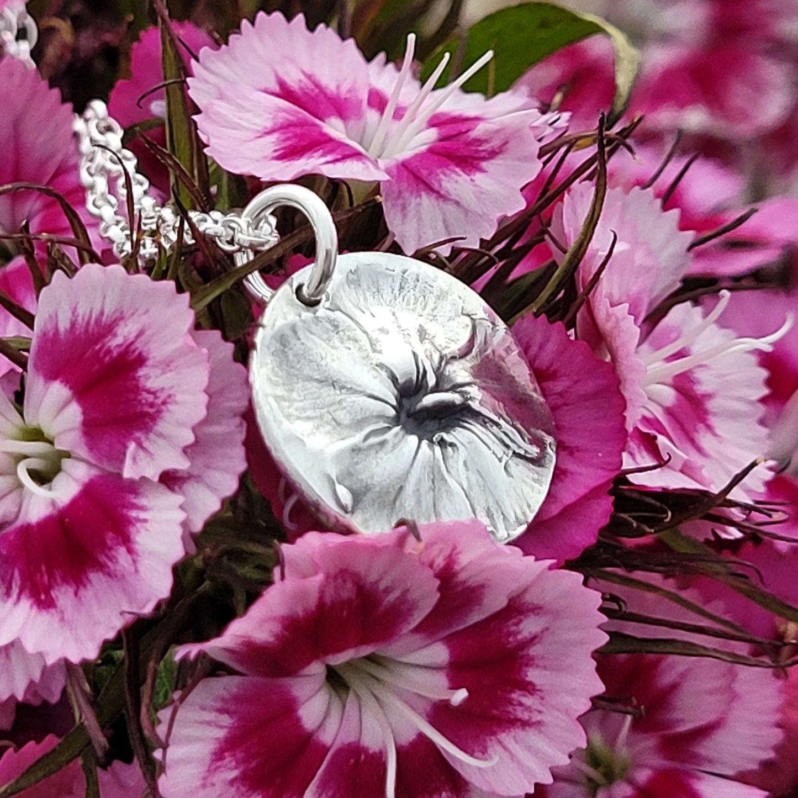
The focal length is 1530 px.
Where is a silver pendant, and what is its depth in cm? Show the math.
Pixel: (395, 391)
Opposite edges: (244, 211), (527, 525)
Apparent size = sqrt((527 - 244)^2 + (525 - 211)^2) = 423 px
Physical size ≈ 2.2 cm
Depth = focal length * physical size / apparent size = 1530 * 2.2 / 423 = 8.0 cm
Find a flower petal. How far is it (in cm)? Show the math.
Pixel: (321, 597)
Opposite edges: (179, 654), (424, 566)
Apparent size = sqrt((424 - 179)^2 + (654 - 566)^2) = 260 px
Physical size ≈ 1.3 cm
Depth = focal length * physical size / apparent size = 1530 * 1.3 / 260 = 7.7 cm
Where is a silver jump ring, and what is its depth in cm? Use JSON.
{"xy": [318, 230], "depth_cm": 8.3}
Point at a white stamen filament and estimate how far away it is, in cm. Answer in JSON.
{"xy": [706, 354], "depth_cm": 9.1}
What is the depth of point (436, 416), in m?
0.080
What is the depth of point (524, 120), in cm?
8.9
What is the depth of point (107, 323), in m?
0.077
